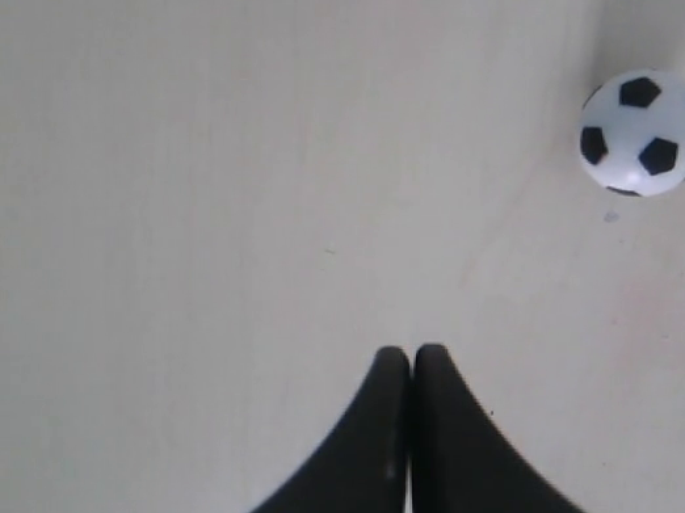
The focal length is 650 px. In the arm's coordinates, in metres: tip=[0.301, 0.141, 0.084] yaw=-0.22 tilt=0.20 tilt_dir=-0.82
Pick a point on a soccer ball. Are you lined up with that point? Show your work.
Soccer ball: pixel (642, 135)
Spot straight below the gripper: (365, 190)
Gap right in the picture ≈ 0.069 m
Gap up in the picture ≈ 0.028 m
Picture right, in the arm's axes = (cos(yaw), sin(yaw)) = (cos(-0.22), sin(-0.22)) = (0.976, -0.218)
Picture up, in the arm's axes = (-sin(yaw), cos(yaw)) = (0.218, 0.976)
Move = gap right × picture right + gap up × picture up = 0.069 × (0.976, -0.218) + 0.028 × (0.218, 0.976) = (0.073, 0.012) m
Goal = tip + move = (0.301, 0.141) + (0.073, 0.012) = (0.374, 0.153) m
Length of the move = √(0.073² + 0.012²) = 0.074 m
Lined up (within 0.02 m)? 0.074 ≥ 0.02, so no
